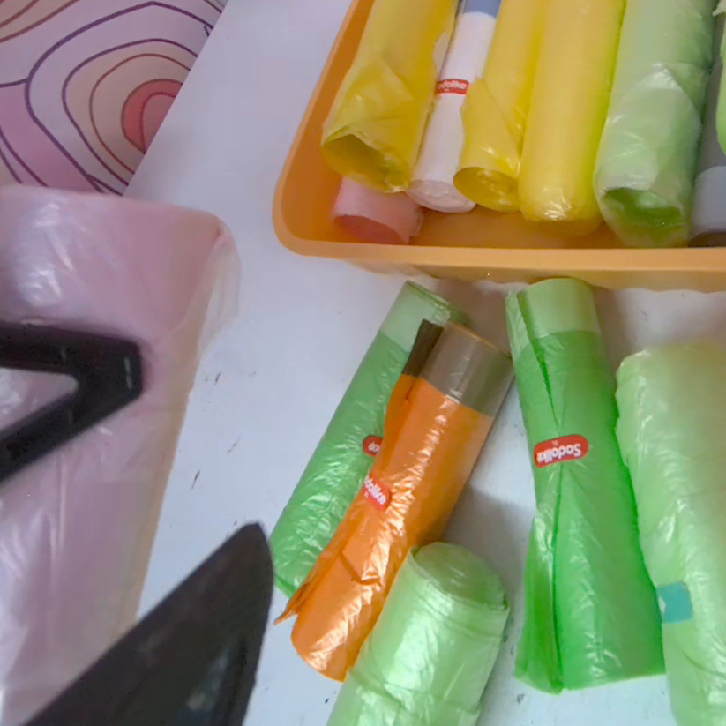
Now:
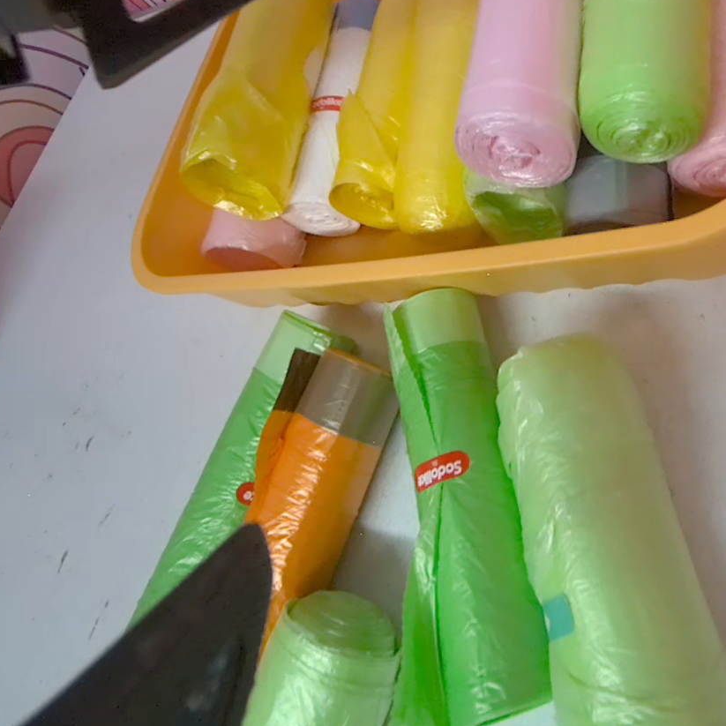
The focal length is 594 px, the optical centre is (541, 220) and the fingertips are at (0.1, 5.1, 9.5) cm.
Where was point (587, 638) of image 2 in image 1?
[706, 626]
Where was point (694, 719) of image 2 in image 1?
out of view
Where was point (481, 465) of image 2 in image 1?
[599, 450]
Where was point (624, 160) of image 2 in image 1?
out of view
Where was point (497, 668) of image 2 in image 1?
[613, 638]
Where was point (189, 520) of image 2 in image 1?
[319, 461]
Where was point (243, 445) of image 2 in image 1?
[370, 401]
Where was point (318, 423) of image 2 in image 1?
[441, 391]
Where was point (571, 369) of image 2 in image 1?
[695, 372]
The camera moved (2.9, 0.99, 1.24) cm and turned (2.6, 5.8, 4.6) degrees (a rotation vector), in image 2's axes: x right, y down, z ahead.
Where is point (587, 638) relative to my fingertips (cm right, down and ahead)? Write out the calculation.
In image 1: (706, 626)
Lens distortion: small
With the camera's turn undone = (706, 626) rotated by (-2.6, -5.8, -4.6) degrees = (680, 643)
Parallax in x = 680 − 587 = 93 px
Pixels from centre = 680 − 541 = 139 px
Depth = (focal length × move right − pixels from centre × move ahead) / parallax = (594 × 2.9 − 139 × 1.24) / 93 = (1722.6 − 172.36) / 93 = 1550.24 / 93 = 16.7 cm
Right of the camera ≈ 1.3 cm
Down from the camera ≈ 11.0 cm
From the fingertips = (right, down, depth) − fingertips = (1.3, 11.0, 16.7) − (0.1, 5.1, 9.5) = (1.2, 5.9, 7.2) cm
Between the fingers? no
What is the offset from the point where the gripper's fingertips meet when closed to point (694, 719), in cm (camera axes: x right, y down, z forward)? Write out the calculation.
In image 1: out of view, so can't triangulate
Depth ≈ 16.3 cm
Right of the camera ≈ 4.2 cm
Down from the camera ≈ 12.8 cm
From the fingertips = (right, down, depth) − fingertips = (4.2, 12.8, 16.3) − (0.1, 5.1, 9.5) = (4.1, 7.7, 6.8) cm
Between the fingers? no
